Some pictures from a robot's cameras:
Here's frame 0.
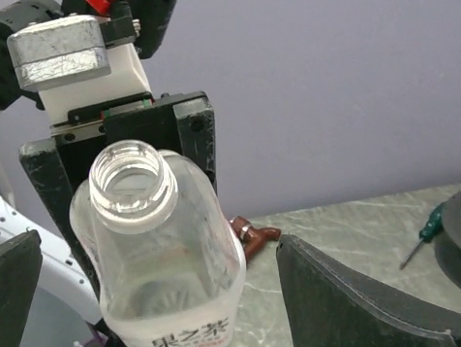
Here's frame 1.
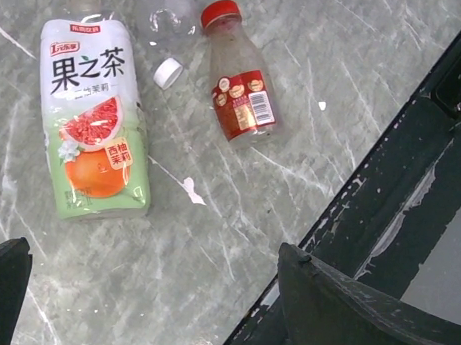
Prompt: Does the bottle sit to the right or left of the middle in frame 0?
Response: left

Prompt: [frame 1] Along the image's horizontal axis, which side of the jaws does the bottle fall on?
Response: left

